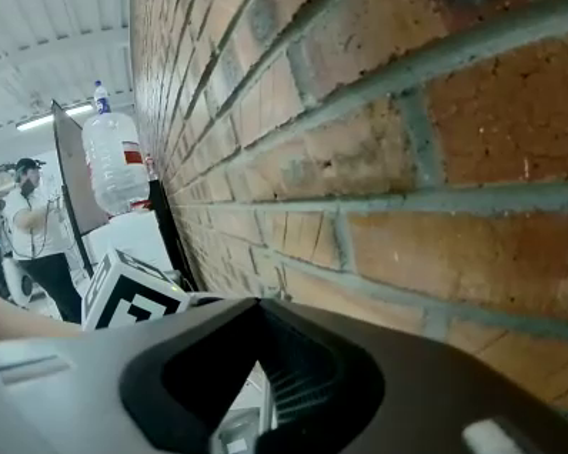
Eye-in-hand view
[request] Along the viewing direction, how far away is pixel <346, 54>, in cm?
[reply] around 9.3 cm
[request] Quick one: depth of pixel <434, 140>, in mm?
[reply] around 81 mm
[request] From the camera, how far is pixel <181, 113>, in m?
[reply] around 0.386 m
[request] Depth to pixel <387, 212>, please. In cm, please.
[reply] around 11.6 cm
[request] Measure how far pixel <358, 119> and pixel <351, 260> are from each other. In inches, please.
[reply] around 3.7 in
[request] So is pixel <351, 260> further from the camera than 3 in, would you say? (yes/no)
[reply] yes
